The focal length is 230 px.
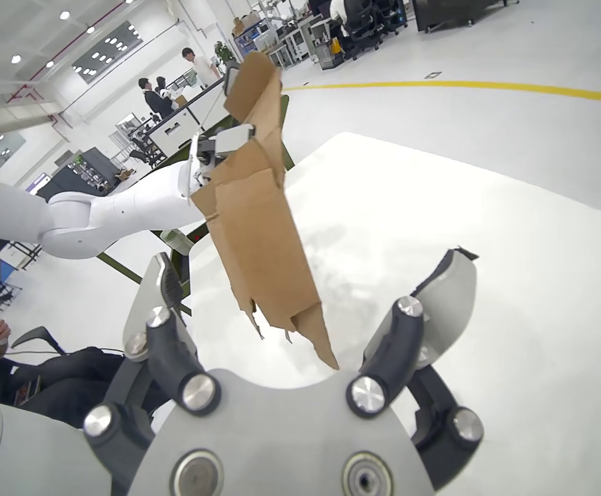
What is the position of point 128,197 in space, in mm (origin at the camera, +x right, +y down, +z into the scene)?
(-277, -84, 391)

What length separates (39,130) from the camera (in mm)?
4281

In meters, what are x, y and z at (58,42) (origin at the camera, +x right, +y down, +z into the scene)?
(-4.682, -4.232, 4.073)

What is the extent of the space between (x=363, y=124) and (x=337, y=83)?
5.504 feet

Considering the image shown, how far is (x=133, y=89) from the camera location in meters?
4.850

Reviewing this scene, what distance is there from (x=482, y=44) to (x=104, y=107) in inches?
263.13

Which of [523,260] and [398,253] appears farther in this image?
[398,253]

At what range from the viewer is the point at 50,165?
445.9 cm

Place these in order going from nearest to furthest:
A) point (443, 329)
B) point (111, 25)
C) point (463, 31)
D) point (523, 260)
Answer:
point (443, 329), point (523, 260), point (463, 31), point (111, 25)

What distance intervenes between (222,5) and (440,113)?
566.8cm

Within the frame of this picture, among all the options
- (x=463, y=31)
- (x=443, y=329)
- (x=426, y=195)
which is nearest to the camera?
(x=443, y=329)

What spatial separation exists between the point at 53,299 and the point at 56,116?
175.96 inches

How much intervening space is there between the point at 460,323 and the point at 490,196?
1.144 feet

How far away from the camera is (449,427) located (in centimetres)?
6.3

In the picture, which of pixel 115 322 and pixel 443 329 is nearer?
pixel 443 329

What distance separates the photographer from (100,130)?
15.904 ft

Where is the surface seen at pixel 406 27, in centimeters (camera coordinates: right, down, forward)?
(207.8, -374.5, 349.3)

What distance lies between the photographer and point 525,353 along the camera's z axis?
198 millimetres

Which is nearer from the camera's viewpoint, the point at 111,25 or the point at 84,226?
the point at 84,226

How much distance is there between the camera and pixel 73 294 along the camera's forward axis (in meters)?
2.479

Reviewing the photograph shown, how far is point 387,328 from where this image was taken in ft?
0.246

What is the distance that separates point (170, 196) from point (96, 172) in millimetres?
4921

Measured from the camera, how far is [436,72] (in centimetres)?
201.0
